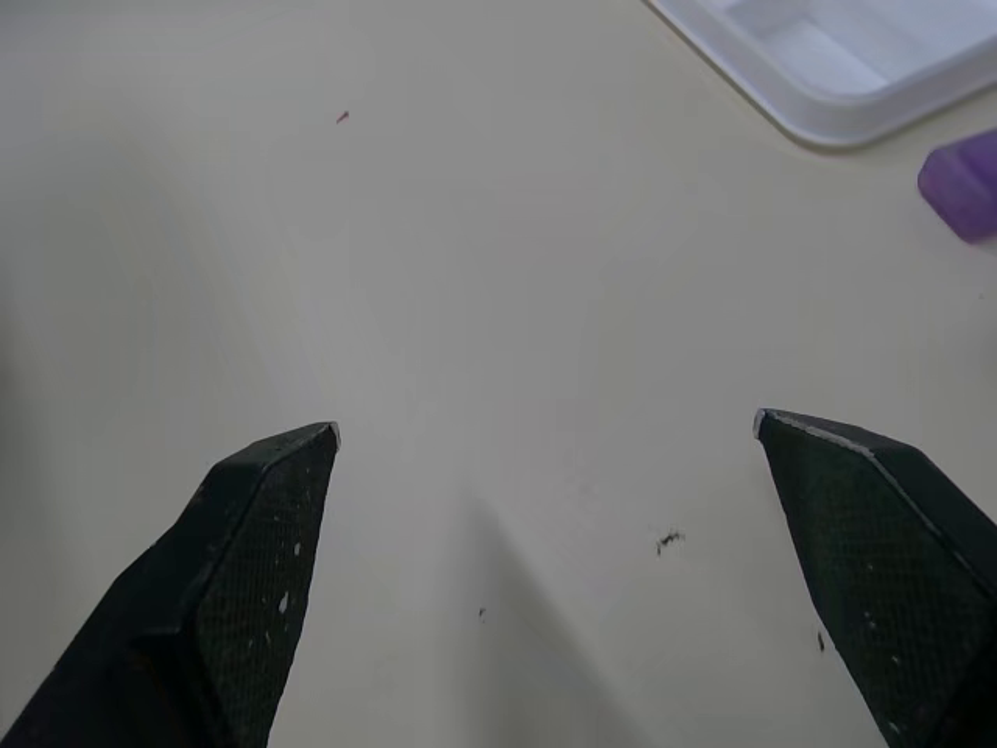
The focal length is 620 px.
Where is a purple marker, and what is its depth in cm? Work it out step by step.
Position in the image: (957, 179)
Opposite edges: (957, 142), (957, 234)
Span in the image = 234 - 142 = 92 px
Physical span ≈ 2.6 cm
Depth = focal length * physical span / span in the image = 620 * 2.6 / 92 = 17.5 cm
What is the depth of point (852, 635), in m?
0.077
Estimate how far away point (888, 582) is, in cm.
6.9
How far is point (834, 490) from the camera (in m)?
0.080
